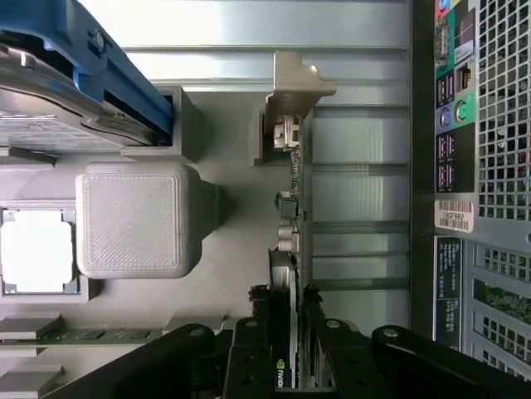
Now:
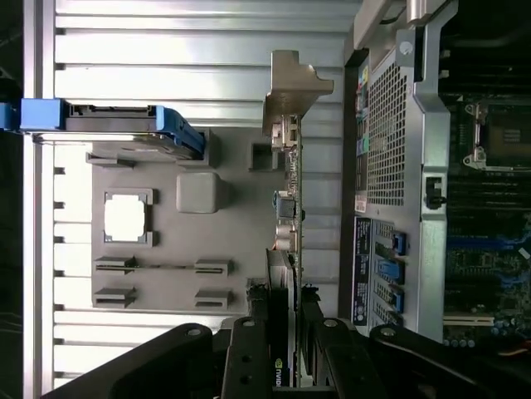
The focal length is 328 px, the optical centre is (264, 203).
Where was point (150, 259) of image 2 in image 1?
[88, 319]
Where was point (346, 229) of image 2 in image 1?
[419, 256]
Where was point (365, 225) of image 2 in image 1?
[452, 250]
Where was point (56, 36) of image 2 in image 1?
out of view
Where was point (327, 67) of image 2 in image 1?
out of view
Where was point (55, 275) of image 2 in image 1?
out of view
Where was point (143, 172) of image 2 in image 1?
[71, 171]
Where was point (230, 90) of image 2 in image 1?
[217, 30]
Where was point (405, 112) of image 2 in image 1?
out of view
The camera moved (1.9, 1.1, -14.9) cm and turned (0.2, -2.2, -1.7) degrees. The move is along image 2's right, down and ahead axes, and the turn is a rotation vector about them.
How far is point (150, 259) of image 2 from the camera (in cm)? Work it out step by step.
Match in image 1: (88, 319)
Lens distortion: small
Without the rotation = (88, 319) rotated by (-0.2, 2.2, 1.7) degrees = (100, 313)
Shift in y = 313 − 259 = 54 px
Pixels from centre = 313 − 203 = 110 px
Depth = (focal length × move down − pixels from centre × move ahead) / shift = (328 × 1.1 − 110 × (-14.9)) / 54 = (360.8 − (-1639)) / 54 = 1999.8 / 54 = 37.0 cm
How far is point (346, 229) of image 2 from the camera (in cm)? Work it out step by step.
Match in image 1: (419, 256)
Lens distortion: small
Without the rotation = (419, 256) rotated by (-0.2, 2.2, 1.7) degrees = (433, 263)
Shift in x = 433 − 346 = 87 px
Pixels from centre = 433 − 264 = 169 px
Depth = (focal length × move right − pixels from centre × move ahead) / shift = (328 × 1.9 − 169 × (-14.9)) / 87 = (623.2 − (-2518.1)) / 87 = 3141.3 / 87 = 36.1 cm
